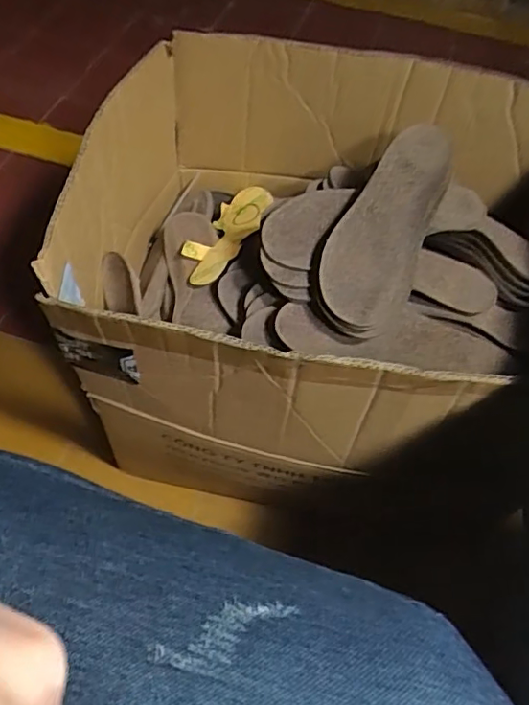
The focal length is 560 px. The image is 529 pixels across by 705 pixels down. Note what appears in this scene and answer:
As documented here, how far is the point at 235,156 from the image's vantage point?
0.776m

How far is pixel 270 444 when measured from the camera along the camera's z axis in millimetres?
539

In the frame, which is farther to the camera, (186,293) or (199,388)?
(186,293)

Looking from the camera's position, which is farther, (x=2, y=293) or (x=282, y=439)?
(x=2, y=293)

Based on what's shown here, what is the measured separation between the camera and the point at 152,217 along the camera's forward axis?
0.767 metres

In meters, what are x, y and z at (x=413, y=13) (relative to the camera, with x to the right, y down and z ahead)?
(0.386, -0.878, 1.462)

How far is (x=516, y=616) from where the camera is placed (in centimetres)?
70.8

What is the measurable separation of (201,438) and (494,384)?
0.290 m

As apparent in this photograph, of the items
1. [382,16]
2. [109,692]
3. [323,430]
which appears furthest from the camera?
[382,16]

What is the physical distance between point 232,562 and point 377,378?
0.181 meters

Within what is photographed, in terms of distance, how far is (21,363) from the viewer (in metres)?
0.905

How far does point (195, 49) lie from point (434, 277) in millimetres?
375

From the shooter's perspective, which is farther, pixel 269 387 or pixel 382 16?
pixel 382 16

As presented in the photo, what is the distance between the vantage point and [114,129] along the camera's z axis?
59.3 centimetres

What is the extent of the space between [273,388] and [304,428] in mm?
67

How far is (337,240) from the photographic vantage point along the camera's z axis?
1.907 ft

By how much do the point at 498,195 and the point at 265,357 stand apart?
1.647ft

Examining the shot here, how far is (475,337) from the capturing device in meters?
0.581

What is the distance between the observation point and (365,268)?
1.856 feet

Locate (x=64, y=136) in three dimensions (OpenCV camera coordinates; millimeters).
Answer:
(-407, -440, 1148)

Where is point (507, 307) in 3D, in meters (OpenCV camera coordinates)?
(0.260, -0.048, 0.603)

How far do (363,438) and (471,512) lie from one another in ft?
1.009

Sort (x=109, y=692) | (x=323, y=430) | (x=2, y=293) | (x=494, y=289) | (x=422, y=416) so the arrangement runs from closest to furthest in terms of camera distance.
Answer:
(x=109, y=692), (x=422, y=416), (x=323, y=430), (x=494, y=289), (x=2, y=293)
